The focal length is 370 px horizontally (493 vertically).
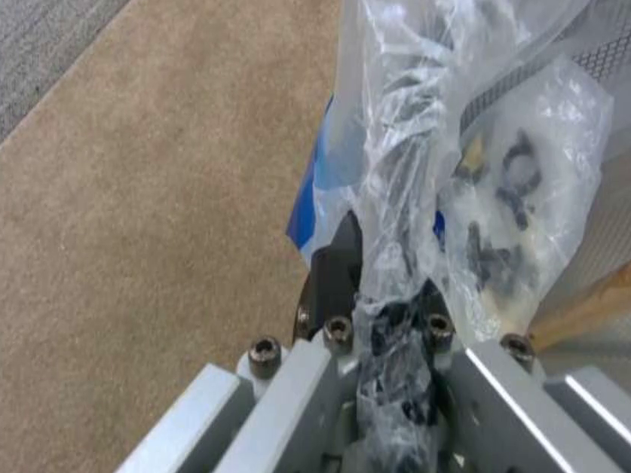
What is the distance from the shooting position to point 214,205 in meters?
0.46

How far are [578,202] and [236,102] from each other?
46.4cm

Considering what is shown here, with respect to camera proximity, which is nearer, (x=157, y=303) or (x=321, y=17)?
(x=157, y=303)

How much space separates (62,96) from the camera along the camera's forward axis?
0.51m

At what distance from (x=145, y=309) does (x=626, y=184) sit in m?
0.42

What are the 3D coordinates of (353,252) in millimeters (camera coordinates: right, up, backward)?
(13, -4, -121)

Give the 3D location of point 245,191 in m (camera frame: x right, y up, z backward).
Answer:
(-0.089, 0.043, -0.476)

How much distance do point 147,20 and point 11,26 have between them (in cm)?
19.1

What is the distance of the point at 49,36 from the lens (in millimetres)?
563

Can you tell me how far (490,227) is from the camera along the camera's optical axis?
0.538 feet

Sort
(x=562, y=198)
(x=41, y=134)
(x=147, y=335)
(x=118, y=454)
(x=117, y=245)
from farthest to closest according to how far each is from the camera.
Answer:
(x=41, y=134)
(x=117, y=245)
(x=147, y=335)
(x=118, y=454)
(x=562, y=198)

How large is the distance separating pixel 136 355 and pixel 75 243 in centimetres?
13.1

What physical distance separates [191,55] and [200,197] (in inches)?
7.95

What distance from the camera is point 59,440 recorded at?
1.141ft

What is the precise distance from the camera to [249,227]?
455mm

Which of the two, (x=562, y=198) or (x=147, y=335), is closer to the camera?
(x=562, y=198)

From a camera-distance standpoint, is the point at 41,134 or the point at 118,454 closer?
the point at 118,454

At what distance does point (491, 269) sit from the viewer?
0.534ft

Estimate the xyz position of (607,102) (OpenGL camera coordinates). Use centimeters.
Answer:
(12.7, 4.4, -15.5)

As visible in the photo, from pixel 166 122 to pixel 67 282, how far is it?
0.20 metres

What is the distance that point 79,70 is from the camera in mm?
535

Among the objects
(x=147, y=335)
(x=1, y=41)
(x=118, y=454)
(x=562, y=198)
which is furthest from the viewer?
(x=1, y=41)

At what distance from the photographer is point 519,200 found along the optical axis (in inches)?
6.33
